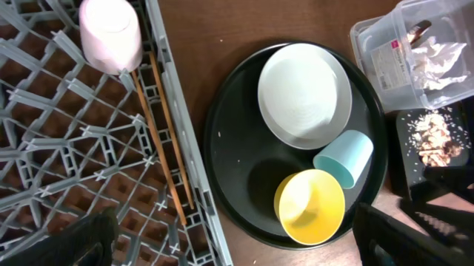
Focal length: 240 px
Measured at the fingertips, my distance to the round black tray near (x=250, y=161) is 31.3cm.
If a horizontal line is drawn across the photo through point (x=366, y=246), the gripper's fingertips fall above it.
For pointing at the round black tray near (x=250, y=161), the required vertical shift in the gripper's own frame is down.
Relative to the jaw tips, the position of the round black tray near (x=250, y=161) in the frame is higher.
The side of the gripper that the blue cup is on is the right.
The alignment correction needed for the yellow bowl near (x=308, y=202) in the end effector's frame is 12.7cm right and 22.6cm down.
